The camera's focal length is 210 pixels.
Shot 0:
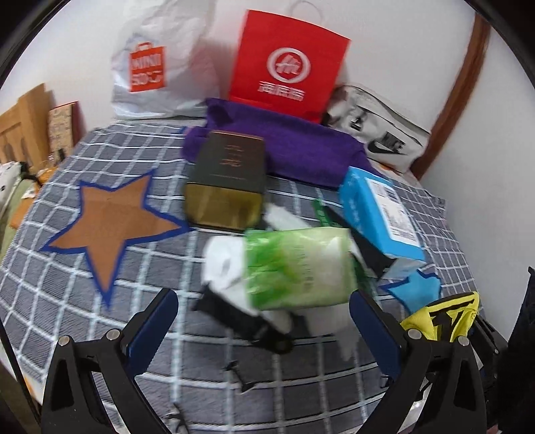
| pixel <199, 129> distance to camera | 27.0 centimeters |
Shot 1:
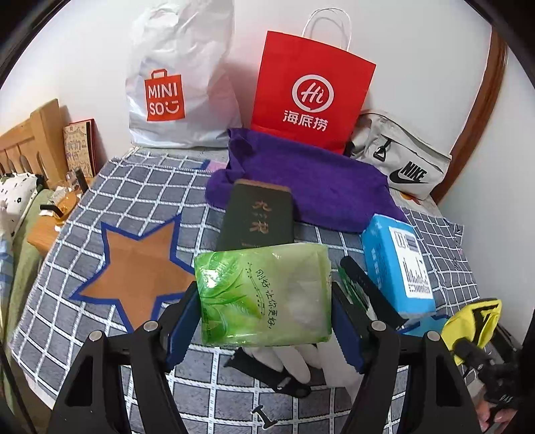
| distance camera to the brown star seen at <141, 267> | 21.6 centimeters |
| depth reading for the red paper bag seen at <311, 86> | 32.6 centimeters |
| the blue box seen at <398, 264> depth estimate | 22.5 centimeters |
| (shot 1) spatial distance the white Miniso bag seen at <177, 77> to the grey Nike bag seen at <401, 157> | 51.1 centimeters |
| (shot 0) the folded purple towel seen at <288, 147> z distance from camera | 37.4 centimeters |
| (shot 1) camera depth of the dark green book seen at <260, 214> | 22.5 centimeters |
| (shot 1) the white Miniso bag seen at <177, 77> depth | 24.4 centimeters |
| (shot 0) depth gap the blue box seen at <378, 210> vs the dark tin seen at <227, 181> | 4.4 centimeters |
